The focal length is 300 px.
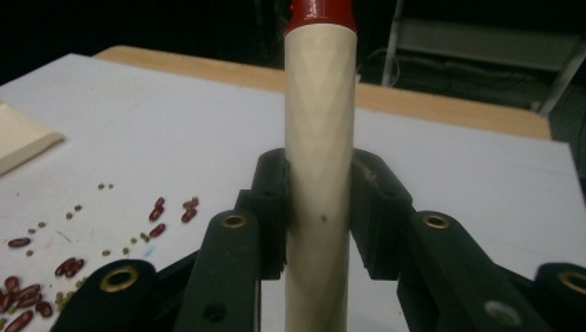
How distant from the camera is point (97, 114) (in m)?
0.416

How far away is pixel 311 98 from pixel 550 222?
276 mm

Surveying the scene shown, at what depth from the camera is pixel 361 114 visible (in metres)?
0.379

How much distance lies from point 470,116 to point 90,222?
0.452m

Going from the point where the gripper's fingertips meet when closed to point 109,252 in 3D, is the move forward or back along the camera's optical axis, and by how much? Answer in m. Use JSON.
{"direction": "forward", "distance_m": 0.140}

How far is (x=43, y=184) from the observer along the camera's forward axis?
12.58 inches

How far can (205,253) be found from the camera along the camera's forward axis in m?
0.063

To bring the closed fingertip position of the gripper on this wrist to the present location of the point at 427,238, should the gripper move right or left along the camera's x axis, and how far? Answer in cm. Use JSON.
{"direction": "right", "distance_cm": 2.2}

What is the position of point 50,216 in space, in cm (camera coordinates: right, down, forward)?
(-23.2, 4.8, 28.6)

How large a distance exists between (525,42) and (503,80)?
1.064ft

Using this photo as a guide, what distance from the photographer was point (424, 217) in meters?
0.075

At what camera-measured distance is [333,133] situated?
0.294 feet

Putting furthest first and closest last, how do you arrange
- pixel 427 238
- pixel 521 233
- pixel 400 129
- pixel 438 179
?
pixel 400 129, pixel 438 179, pixel 521 233, pixel 427 238

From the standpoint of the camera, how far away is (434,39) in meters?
1.433

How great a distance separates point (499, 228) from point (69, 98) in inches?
22.52

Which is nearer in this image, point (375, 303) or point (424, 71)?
point (375, 303)

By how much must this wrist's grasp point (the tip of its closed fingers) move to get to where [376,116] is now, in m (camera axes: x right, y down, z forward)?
(0.096, -0.070, 0.260)

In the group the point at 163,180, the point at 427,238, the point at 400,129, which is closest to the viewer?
the point at 427,238

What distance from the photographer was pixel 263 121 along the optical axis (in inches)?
14.95

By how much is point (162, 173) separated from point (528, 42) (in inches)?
63.33

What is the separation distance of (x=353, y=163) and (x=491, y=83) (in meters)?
1.898

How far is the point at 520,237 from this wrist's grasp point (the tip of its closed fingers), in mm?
226

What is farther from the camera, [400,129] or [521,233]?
[400,129]

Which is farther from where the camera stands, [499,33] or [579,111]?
[579,111]

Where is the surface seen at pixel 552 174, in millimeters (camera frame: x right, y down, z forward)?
(253, 8, 289)

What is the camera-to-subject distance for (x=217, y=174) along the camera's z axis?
12.39 inches

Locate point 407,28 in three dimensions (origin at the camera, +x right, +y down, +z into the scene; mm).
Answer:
(560, -673, 1448)
